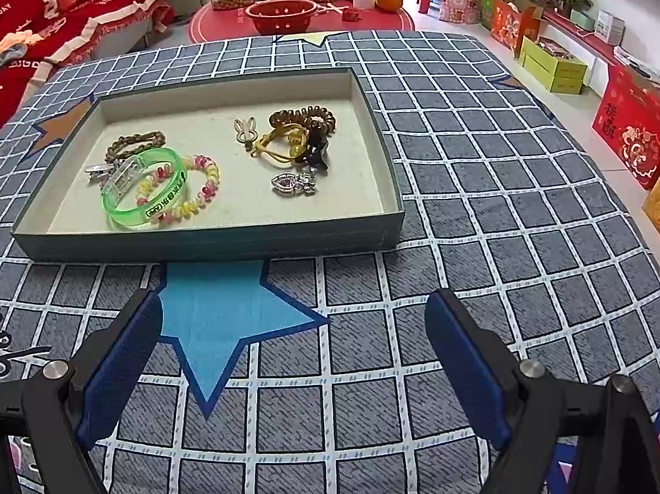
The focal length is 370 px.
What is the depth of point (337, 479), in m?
0.137
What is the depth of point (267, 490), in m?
0.134
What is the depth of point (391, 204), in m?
0.243
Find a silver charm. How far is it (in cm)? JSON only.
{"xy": [302, 182], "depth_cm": 28.0}
